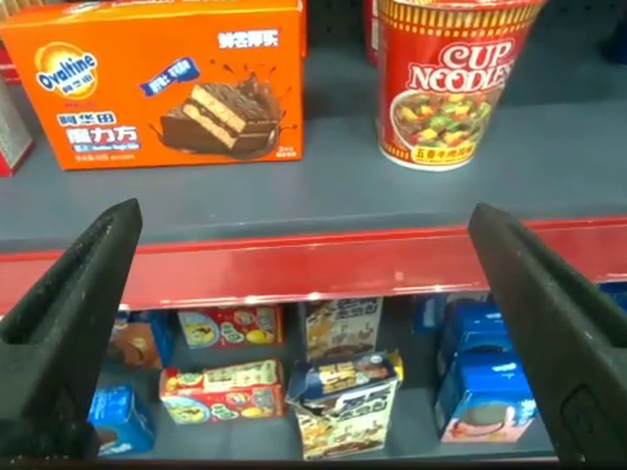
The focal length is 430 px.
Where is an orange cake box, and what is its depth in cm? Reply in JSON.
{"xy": [160, 85], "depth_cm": 24.9}
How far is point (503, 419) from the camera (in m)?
0.485
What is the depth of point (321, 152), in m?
0.291
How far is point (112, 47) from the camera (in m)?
0.234
